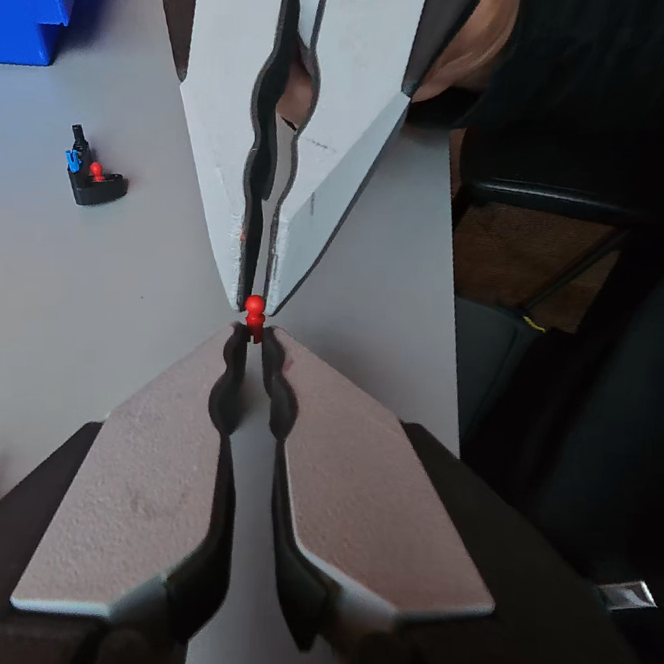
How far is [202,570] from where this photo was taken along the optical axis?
0.07m

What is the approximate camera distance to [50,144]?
25.0cm

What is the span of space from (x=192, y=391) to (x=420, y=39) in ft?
0.34

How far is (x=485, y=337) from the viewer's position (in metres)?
0.36

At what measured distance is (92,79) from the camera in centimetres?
28.2

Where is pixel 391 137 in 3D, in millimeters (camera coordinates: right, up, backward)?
(13, 49, -139)

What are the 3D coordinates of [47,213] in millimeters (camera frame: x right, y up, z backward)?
(-139, 56, -225)

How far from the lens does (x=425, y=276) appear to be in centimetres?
24.7

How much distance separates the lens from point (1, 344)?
0.19 m

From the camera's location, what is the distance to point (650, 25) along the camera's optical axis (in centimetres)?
27.6

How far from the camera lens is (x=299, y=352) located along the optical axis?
117 mm

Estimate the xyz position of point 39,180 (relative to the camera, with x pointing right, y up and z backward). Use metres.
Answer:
(-0.149, 0.075, -0.236)

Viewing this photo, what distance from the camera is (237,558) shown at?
16.2 cm
